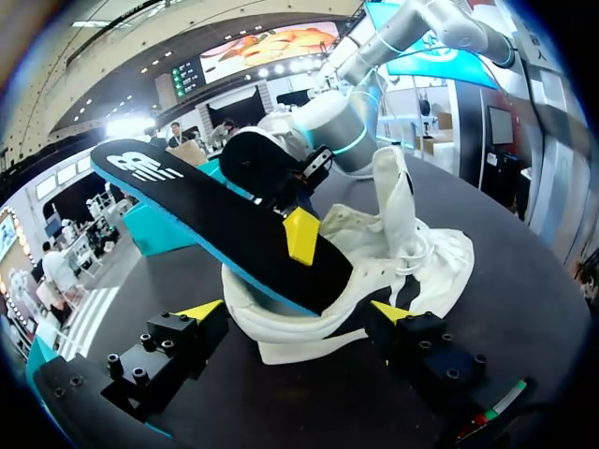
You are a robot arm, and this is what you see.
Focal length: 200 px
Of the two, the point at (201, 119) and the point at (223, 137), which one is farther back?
The point at (201, 119)
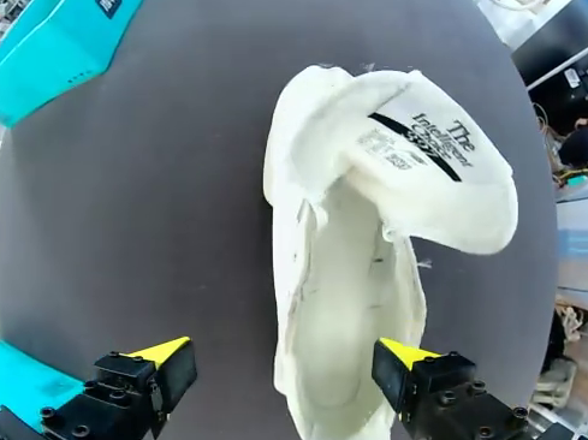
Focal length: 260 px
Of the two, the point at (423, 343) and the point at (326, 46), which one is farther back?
The point at (326, 46)
